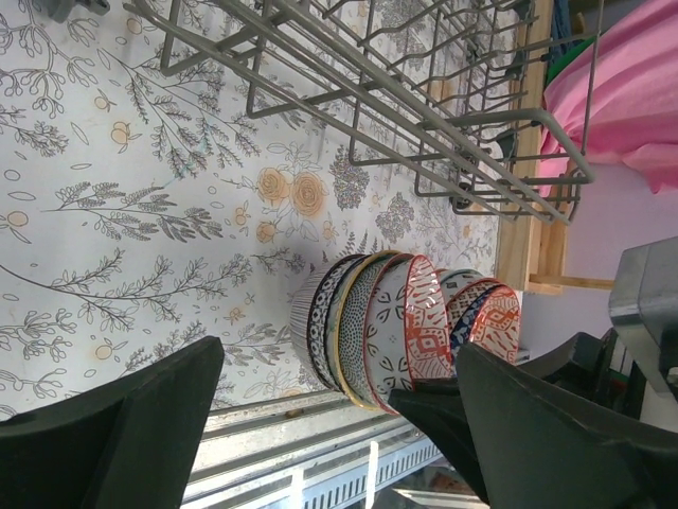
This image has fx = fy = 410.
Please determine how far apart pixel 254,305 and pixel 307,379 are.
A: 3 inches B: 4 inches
B

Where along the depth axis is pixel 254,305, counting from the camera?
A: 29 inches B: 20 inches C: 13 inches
C

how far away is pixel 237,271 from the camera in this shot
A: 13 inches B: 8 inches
A

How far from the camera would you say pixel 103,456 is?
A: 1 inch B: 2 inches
B

